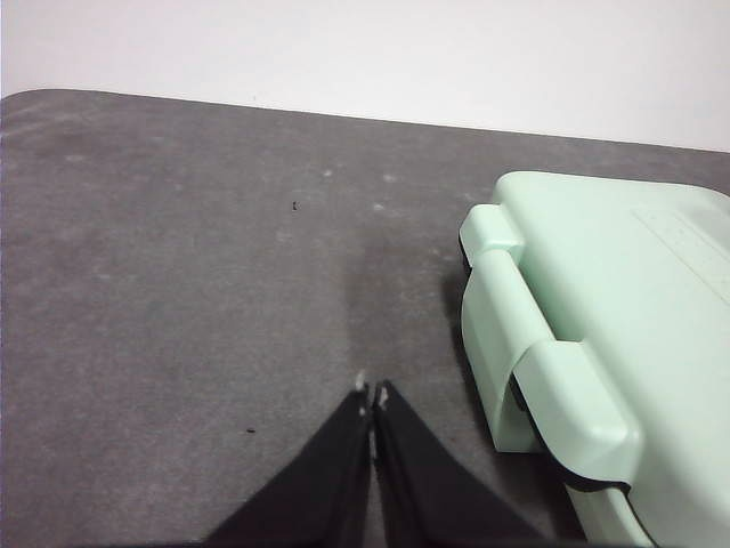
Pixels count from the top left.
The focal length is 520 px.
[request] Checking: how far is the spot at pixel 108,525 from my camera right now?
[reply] The spot at pixel 108,525 lies at roughly 204 mm from the camera.
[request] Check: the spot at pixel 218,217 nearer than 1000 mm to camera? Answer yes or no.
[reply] yes
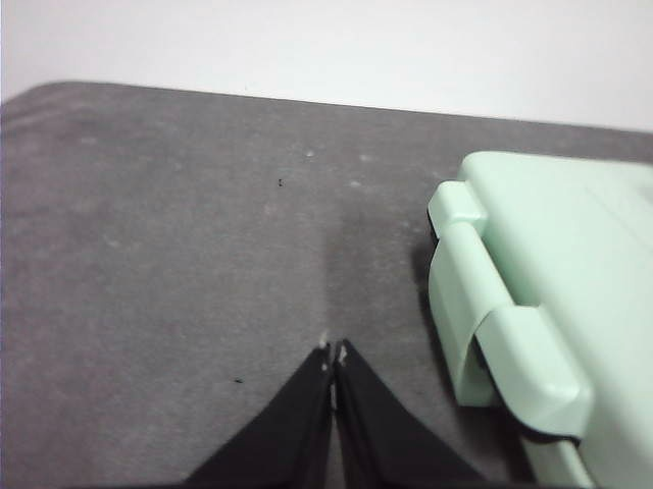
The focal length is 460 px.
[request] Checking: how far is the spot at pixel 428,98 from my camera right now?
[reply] The spot at pixel 428,98 lies at roughly 687 mm from the camera.
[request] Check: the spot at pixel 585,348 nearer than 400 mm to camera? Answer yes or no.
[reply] yes
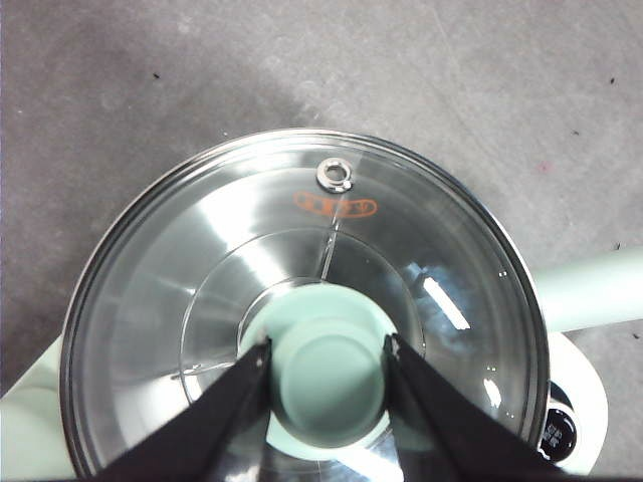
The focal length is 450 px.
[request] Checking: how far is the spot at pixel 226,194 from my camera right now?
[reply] The spot at pixel 226,194 lies at roughly 159 mm from the camera.
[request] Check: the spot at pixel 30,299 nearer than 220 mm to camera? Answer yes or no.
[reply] no
